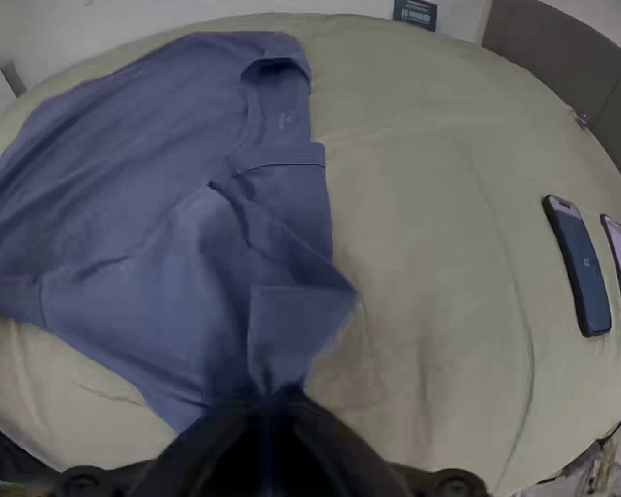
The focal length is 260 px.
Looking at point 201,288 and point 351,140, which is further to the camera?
point 351,140

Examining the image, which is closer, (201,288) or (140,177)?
(201,288)

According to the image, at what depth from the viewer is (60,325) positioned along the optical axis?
121 millimetres

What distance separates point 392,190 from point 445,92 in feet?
0.77

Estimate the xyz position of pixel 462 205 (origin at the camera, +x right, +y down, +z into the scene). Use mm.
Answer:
(121, -35, 184)

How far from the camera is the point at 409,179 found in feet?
0.63

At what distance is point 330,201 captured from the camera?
0.568 ft

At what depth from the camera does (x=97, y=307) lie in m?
0.13

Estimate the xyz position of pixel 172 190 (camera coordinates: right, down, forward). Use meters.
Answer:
(-0.101, -0.045, 0.172)

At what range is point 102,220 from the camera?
157mm

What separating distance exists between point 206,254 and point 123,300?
0.07 meters

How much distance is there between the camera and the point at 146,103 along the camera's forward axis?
0.24m

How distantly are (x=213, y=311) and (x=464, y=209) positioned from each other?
0.634ft

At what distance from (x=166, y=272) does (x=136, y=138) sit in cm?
15.2

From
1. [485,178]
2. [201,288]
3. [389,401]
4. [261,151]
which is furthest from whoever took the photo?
[485,178]

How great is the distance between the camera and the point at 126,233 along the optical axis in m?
0.16

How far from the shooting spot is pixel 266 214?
0.16 metres

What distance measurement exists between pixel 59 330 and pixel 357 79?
0.39 metres

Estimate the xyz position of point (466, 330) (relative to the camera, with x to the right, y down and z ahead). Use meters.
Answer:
(0.097, 0.047, 0.137)

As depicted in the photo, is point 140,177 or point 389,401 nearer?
point 389,401

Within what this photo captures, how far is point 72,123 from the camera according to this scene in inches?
8.66

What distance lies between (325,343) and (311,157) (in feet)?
0.43

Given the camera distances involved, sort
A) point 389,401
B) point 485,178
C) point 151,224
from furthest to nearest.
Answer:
point 485,178, point 151,224, point 389,401
